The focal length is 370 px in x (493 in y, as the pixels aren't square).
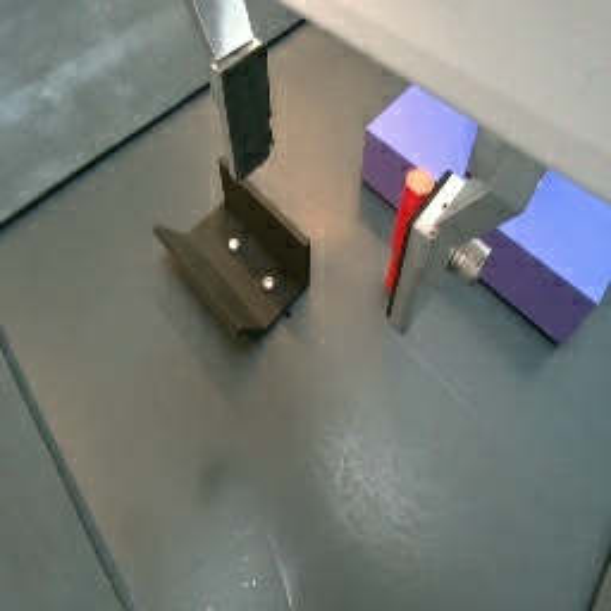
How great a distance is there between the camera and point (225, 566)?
0.841 ft

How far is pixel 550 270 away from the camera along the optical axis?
0.974 feet

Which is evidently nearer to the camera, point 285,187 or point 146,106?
point 285,187

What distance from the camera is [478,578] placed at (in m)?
0.252

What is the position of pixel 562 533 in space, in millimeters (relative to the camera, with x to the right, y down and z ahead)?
(188, 122, 263)

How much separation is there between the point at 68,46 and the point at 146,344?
28.3 centimetres

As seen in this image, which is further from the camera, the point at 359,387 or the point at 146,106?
the point at 146,106

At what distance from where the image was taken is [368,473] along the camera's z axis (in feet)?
0.926

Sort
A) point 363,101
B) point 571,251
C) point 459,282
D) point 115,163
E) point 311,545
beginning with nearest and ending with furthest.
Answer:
point 311,545 → point 571,251 → point 459,282 → point 115,163 → point 363,101

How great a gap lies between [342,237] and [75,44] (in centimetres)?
34.2

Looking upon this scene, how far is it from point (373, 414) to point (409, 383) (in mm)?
38

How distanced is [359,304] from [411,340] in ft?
0.173

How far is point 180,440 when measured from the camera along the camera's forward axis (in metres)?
0.294

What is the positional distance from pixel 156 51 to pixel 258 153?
374 mm

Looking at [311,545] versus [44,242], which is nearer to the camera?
[311,545]

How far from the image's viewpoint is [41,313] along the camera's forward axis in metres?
0.345

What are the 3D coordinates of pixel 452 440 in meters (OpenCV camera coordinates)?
(0.121, 0.080, 0.293)

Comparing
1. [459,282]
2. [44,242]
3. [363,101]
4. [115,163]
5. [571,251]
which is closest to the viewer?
[571,251]

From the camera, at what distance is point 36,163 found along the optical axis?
402 millimetres

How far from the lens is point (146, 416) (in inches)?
11.91

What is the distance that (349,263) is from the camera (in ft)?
1.204

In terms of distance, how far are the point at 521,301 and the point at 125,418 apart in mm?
349

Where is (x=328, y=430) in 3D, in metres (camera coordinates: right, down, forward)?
(0.023, 0.075, 0.297)
